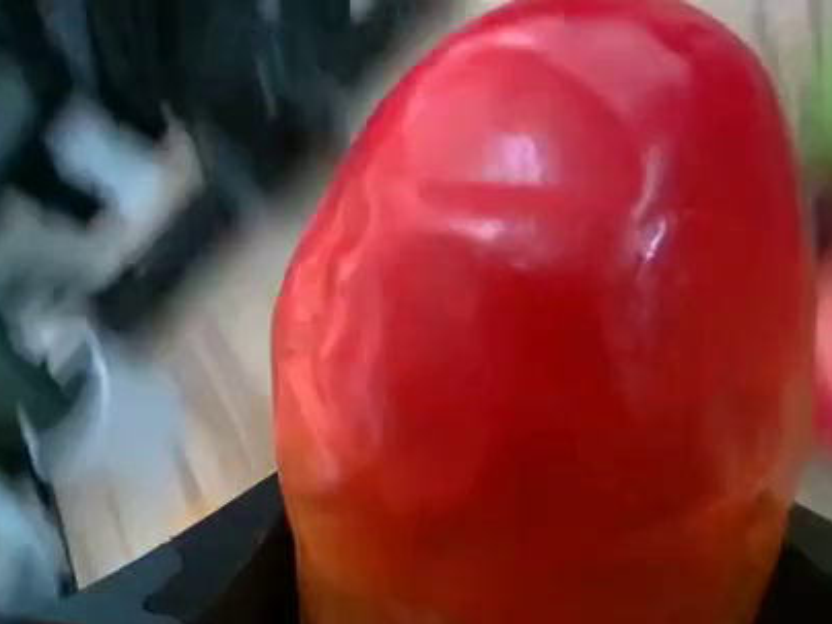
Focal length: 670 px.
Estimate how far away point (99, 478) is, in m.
0.549
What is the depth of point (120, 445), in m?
0.544
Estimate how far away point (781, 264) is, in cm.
7.1
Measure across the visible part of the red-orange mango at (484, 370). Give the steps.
Actual size ≈ 6.1 cm
Edge pixels: (272, 370), (810, 370)
Size in the image = 810 - 272 = 538 px
